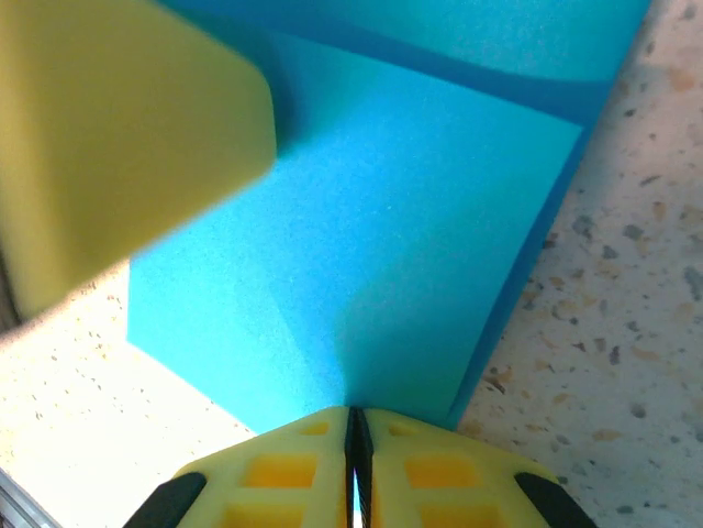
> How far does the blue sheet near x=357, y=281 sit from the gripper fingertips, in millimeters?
About 34 mm from the blue sheet near x=357, y=281.
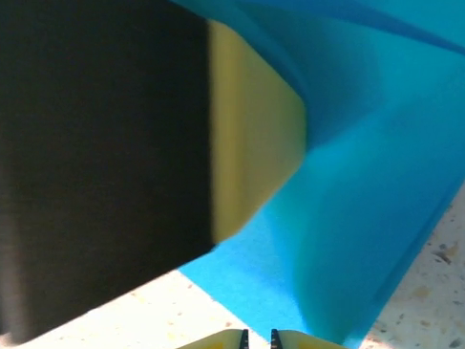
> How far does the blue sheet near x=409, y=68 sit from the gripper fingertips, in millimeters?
About 73 mm from the blue sheet near x=409, y=68.
